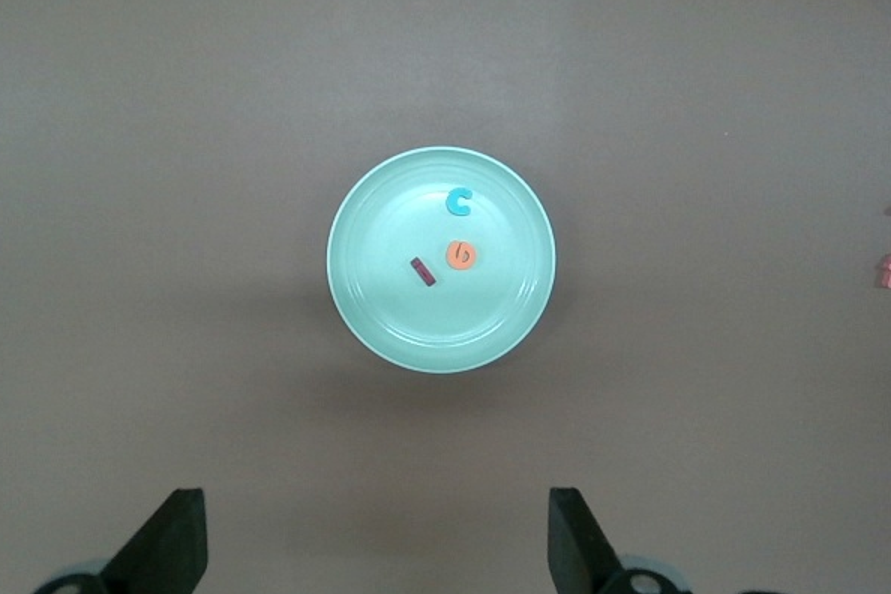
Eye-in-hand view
forward gap from the fingertips along the gripper's axis to the round pale mint-green plate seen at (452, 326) = 0.37 m
L/R offset from the fingertips to the round pale mint-green plate = 0.04 m to the right
